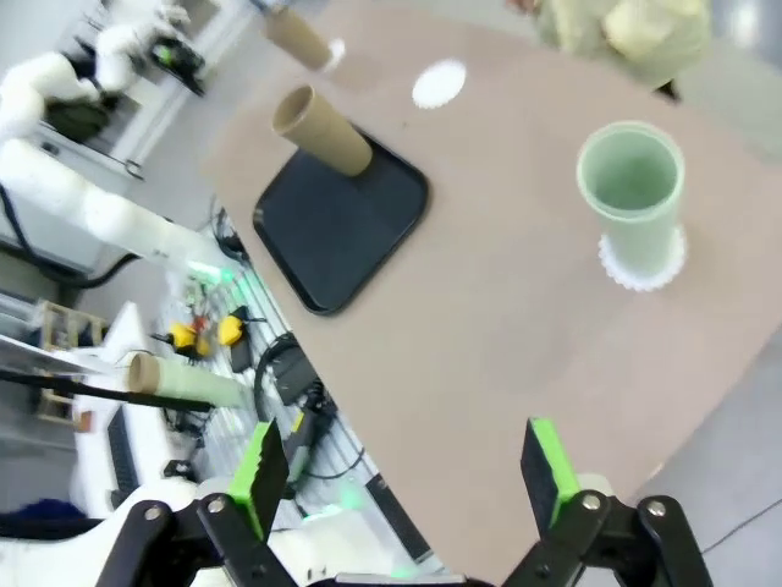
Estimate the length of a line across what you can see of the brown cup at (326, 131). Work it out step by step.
True size: about 7.2 cm
Edges: (307, 152), (341, 116)
Size in the image = sqrt((341 - 307)^2 + (152 - 116)^2) = 50 px
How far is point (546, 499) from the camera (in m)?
0.104
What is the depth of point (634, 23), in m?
0.571
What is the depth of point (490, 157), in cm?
56.5
